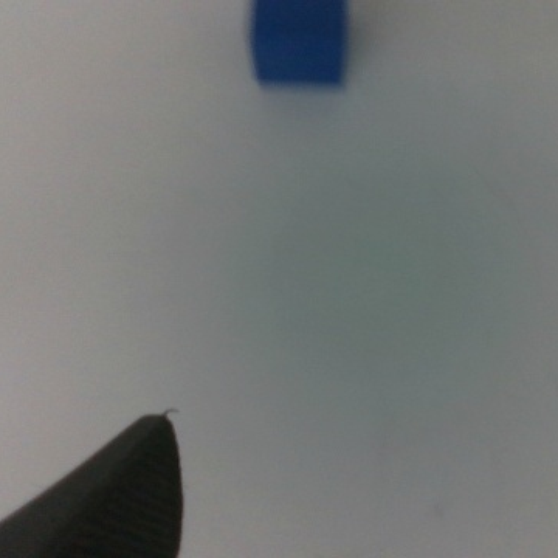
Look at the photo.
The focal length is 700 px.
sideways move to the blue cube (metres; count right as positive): -0.038
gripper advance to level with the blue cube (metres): 0.271
